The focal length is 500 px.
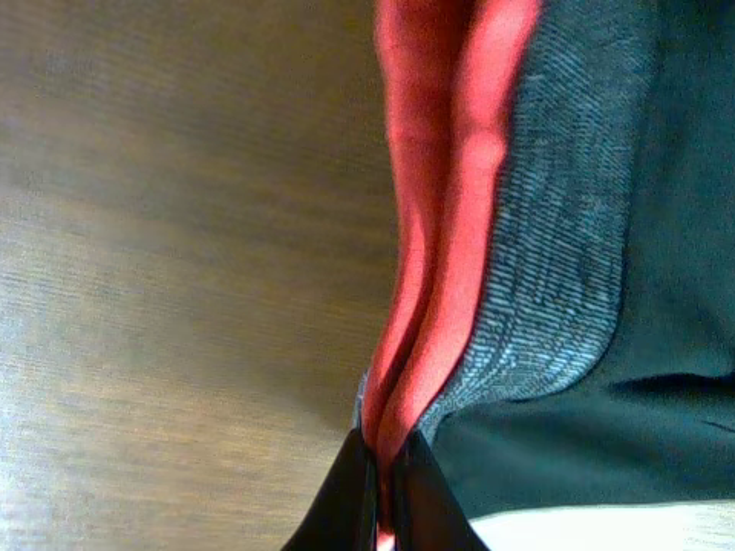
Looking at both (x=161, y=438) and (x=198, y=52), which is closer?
(x=198, y=52)

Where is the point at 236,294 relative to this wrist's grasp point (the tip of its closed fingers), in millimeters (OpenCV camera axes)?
(-44, -28, 63)

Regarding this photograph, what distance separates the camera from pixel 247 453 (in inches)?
7.15

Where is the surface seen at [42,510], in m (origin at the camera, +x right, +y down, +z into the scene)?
(-0.114, 0.082, 0.178)

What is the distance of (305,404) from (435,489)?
115 mm

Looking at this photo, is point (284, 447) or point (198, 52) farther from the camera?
point (284, 447)

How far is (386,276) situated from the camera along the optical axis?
16.2cm

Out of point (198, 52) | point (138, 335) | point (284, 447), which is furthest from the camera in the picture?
point (284, 447)

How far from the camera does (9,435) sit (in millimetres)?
165

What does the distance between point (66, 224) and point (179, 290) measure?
0.035 metres

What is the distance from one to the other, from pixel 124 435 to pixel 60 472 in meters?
0.026

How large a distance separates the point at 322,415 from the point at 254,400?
25mm

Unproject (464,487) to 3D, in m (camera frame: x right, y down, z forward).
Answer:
(0.037, 0.080, 0.185)

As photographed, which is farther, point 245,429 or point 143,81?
point 245,429

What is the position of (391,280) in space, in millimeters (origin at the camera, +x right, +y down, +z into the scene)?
(8, 2, 163)

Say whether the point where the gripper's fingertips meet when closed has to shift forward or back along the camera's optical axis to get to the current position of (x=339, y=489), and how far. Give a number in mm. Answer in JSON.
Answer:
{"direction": "back", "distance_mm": 26}

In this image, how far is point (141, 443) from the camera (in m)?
0.173

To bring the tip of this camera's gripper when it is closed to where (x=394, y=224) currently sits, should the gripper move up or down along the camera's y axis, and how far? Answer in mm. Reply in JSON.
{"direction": "up", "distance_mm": 50}

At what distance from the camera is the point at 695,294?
0.559 feet

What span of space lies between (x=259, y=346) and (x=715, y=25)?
174 millimetres

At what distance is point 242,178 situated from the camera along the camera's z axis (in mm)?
144

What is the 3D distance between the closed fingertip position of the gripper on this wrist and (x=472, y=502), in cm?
11.5

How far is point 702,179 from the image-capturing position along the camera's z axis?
16.0 cm

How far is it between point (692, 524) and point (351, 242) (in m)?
0.217

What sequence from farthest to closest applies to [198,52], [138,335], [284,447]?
[284,447] → [138,335] → [198,52]

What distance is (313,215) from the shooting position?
0.151 metres

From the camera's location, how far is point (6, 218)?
0.140 metres
